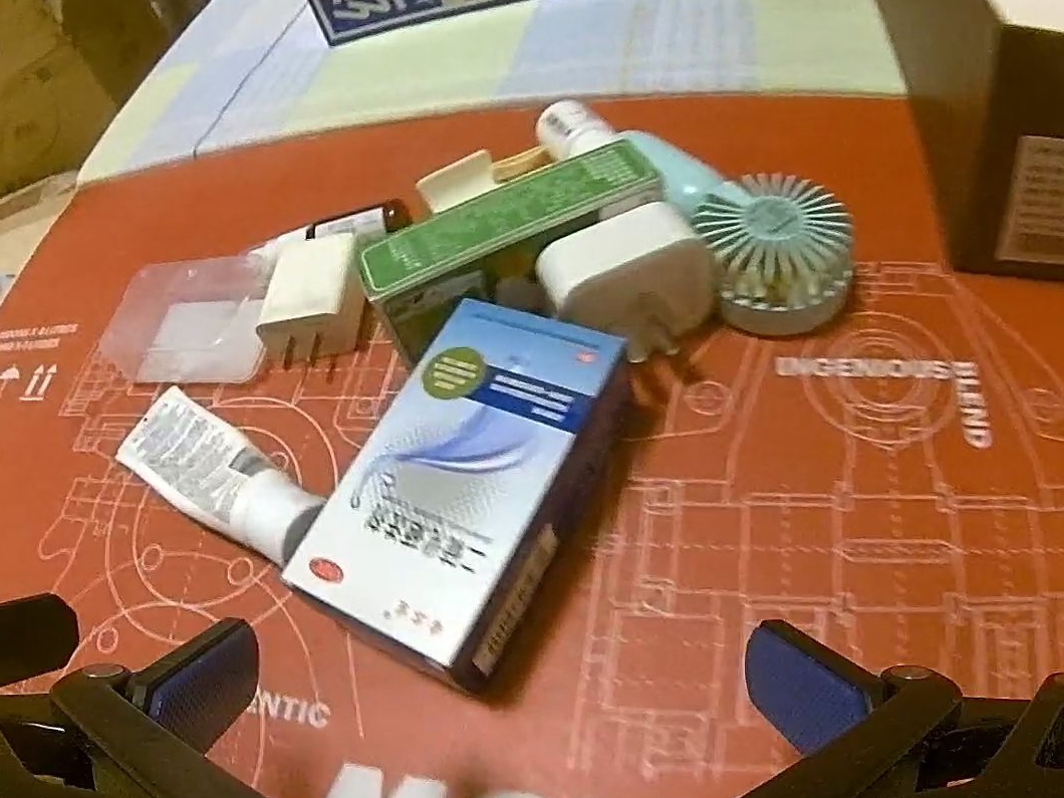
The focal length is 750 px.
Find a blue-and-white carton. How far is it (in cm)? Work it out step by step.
Location: (468, 479)
Opposite edges: (380, 419), (566, 530)
Apparent size = √((566 - 380)² + (530 - 419)²) = 217 px
Physical size ≈ 6.9 cm
Depth = focal length · physical size / apparent size = 750 · 6.9 / 217 = 23.8 cm
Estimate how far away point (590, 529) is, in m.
0.249
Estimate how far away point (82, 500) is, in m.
0.315
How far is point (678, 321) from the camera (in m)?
0.270
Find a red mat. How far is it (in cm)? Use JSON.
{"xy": [905, 536], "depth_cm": 21.8}
